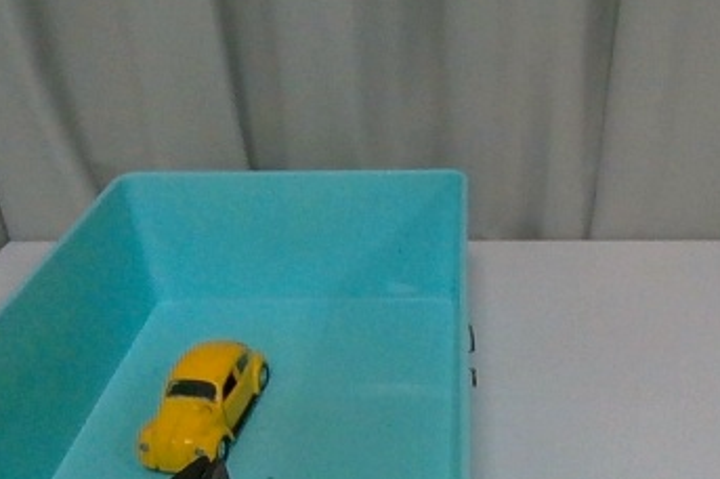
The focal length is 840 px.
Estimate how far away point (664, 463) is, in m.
0.477
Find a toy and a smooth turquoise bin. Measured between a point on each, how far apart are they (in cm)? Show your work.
Toy: pixel (215, 385), depth ≈ 45.9 cm
Smooth turquoise bin: pixel (326, 269), depth ≈ 58.4 cm
Gap in the image plane ≈ 7.6 cm
Depth gap = 58.4 - 45.9 = 12.5 cm
Straight-line distance = √(gap in the image plane² + depth gap²) = √(7.6² + 12.5²) = 14.6 cm
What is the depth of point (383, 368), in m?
0.540
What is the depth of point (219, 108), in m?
0.592
